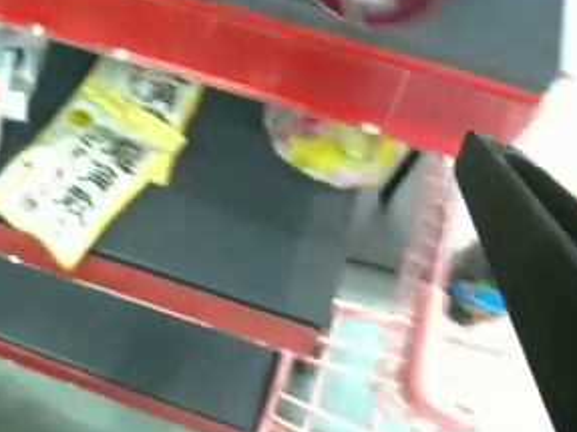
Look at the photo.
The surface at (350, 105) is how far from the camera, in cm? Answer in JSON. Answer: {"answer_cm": 31.9}
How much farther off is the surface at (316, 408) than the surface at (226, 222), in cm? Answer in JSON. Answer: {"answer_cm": 34.8}
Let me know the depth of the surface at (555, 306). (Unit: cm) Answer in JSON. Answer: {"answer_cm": 10.2}
